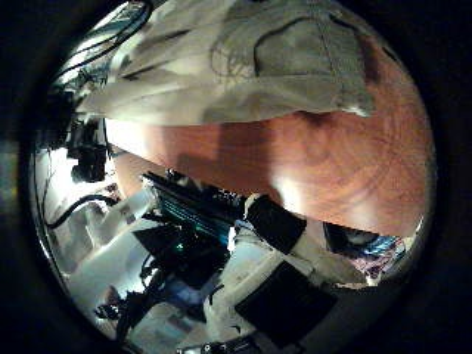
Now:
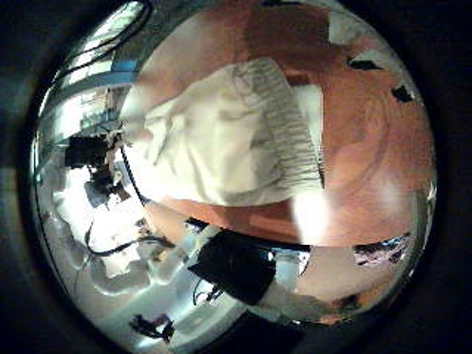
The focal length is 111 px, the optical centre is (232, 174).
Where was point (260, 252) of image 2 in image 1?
[219, 226]
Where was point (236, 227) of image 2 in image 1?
[187, 168]
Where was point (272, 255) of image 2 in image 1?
[234, 233]
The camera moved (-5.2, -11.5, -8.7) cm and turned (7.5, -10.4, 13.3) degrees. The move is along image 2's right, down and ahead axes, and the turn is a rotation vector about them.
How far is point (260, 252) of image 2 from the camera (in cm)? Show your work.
Same point in image 1: (219, 226)
Lens distortion: too large to triangulate
Depth ≈ 36.3 cm
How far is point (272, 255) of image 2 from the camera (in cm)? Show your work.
Same point in image 1: (234, 233)
Lens distortion: too large to triangulate
Depth ≈ 32.8 cm
